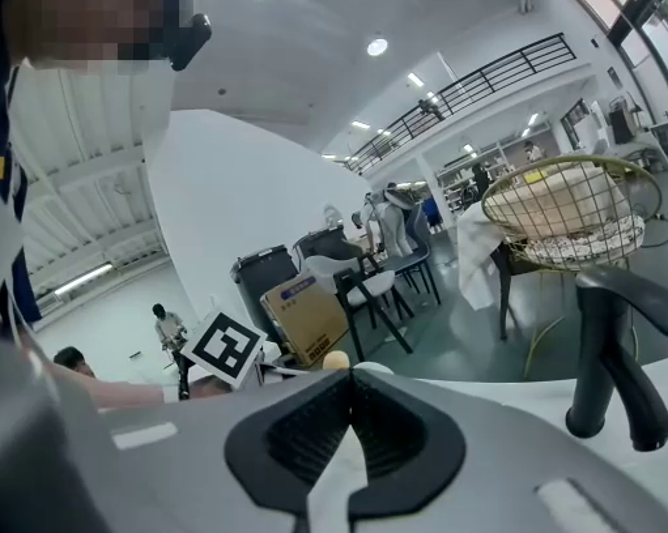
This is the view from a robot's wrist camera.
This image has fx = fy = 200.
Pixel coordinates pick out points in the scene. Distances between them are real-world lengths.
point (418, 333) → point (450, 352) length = 31 centimeters
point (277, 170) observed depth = 281 centimeters
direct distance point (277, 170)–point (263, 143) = 57 centimeters
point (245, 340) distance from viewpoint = 20 centimeters
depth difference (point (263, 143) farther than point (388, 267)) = 123 centimeters
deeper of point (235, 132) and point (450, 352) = point (235, 132)
